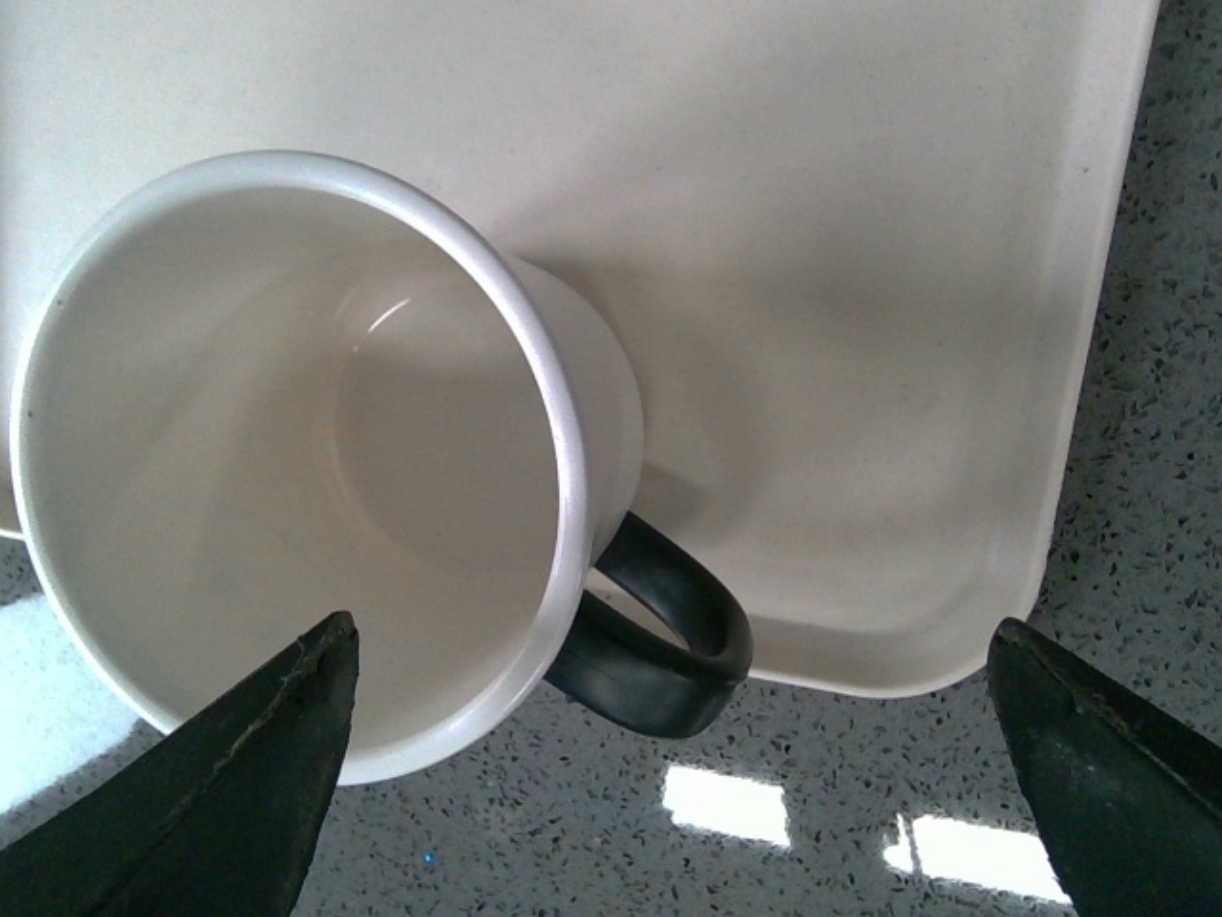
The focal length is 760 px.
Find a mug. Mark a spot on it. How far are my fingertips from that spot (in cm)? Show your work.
Where the fingertips would meet: pixel (671, 638), depth: about 10.0 cm
Mug: pixel (468, 467), depth: about 19.7 cm
Ahead = object depth - fingertip depth = 19.7 - 10.0 = 9.7 cm
Right of the fingertips: about -4.5 cm
Down from the fingertips: about -2.3 cm
Distance = sqrt(ahead^2 + right^2 + down^2) = sqrt(9.7^2 + (-4.5)^2 + (-2.3)^2) = 10.9 cm
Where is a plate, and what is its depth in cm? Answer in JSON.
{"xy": [829, 211], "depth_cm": 17.4}
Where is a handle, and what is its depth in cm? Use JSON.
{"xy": [652, 686], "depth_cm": 12.0}
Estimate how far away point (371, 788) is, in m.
0.217
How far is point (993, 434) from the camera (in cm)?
17.3
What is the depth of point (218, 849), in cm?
6.9
